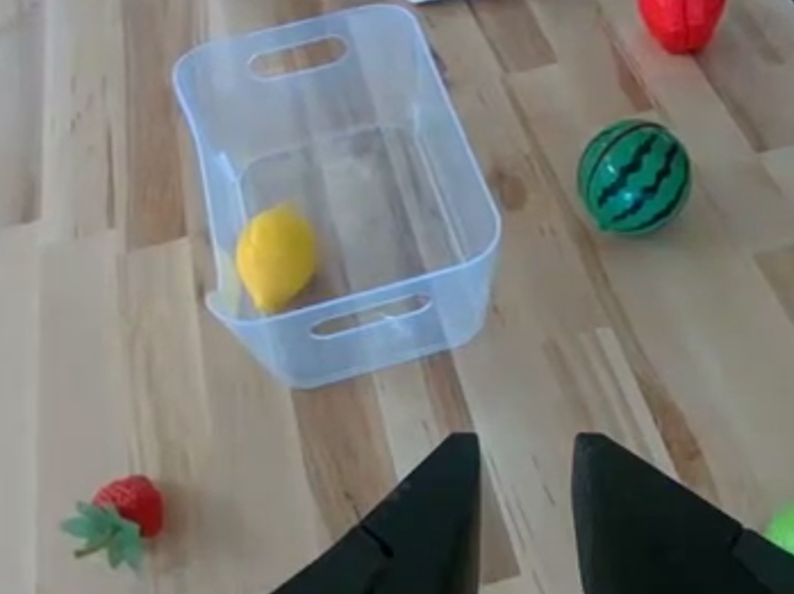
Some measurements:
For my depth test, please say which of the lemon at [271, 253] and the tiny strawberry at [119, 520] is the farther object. The lemon.
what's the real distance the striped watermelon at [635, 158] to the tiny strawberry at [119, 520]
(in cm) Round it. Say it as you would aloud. Thirty-one centimetres.
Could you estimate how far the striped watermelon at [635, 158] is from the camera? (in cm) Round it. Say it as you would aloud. Thirty-nine centimetres.
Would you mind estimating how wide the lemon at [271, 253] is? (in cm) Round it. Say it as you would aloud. Four centimetres.
